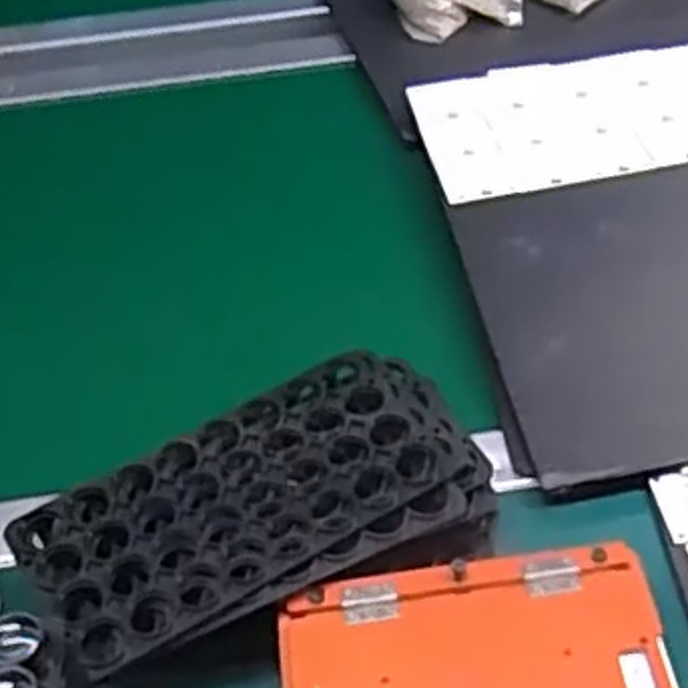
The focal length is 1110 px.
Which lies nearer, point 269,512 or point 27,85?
point 269,512

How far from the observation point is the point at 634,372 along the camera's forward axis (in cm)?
62.1

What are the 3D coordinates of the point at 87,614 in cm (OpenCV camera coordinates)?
(-11.4, 12.1, 49.9)

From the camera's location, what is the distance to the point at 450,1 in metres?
0.89

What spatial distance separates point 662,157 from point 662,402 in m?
0.21

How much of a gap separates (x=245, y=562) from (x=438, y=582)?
8.9cm

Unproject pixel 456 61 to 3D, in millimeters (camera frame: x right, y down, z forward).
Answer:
(86, -214, 852)

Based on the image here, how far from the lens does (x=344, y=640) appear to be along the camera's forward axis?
0.49 metres

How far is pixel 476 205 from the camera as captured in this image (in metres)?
0.72

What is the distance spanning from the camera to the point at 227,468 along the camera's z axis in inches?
21.45

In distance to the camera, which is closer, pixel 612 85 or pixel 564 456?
pixel 564 456

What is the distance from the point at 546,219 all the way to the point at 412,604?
0.30m

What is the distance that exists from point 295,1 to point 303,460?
0.54 metres

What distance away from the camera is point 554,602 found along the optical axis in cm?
49.1

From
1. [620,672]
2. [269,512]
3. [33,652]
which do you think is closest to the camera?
[33,652]

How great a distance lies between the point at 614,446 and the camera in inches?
23.15

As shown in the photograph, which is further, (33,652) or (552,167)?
(552,167)

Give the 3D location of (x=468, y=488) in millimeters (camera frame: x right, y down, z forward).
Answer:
(61, 71, 542)

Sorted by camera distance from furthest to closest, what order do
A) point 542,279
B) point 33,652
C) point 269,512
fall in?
point 542,279 > point 269,512 > point 33,652

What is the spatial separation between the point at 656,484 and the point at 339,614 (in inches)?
7.22

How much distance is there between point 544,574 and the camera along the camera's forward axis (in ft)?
1.64

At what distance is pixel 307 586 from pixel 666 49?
53.1cm

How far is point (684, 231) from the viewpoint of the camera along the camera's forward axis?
692mm
